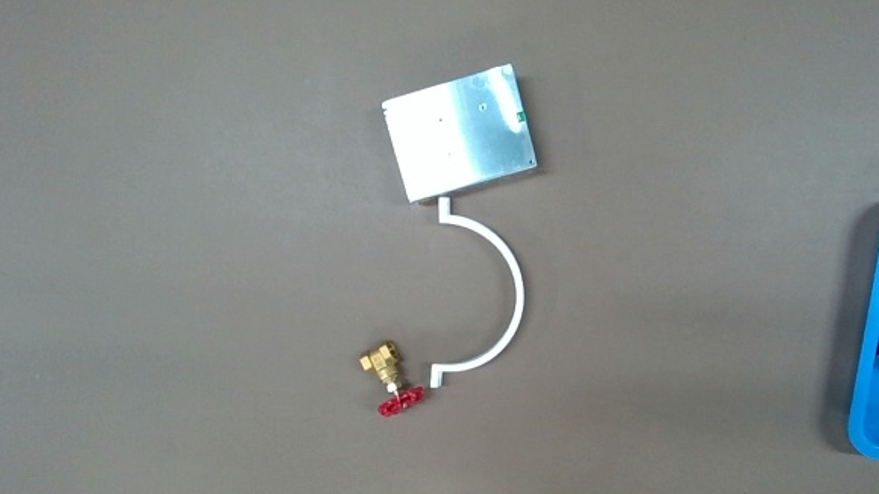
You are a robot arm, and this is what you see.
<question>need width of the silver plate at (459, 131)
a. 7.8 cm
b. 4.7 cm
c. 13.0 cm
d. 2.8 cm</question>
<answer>c</answer>
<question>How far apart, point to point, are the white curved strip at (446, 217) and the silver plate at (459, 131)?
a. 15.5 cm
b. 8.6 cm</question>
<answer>b</answer>
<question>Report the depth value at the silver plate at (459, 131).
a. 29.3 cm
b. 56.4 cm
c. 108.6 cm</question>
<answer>b</answer>
